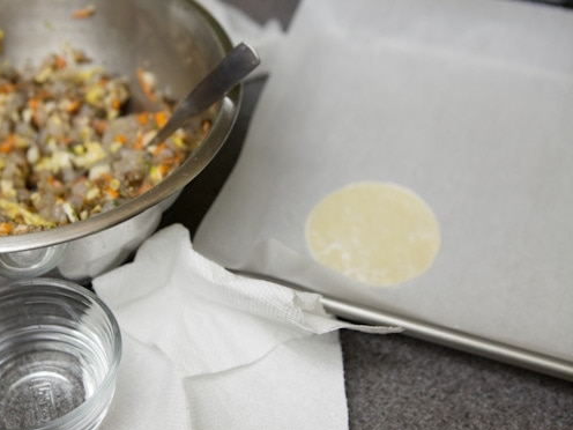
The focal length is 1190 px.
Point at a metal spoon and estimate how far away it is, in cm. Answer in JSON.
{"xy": [210, 88], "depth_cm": 75.1}
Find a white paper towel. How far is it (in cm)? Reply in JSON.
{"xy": [218, 363], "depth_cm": 70.8}
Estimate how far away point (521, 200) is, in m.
0.831
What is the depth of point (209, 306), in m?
0.729
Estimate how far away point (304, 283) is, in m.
0.748
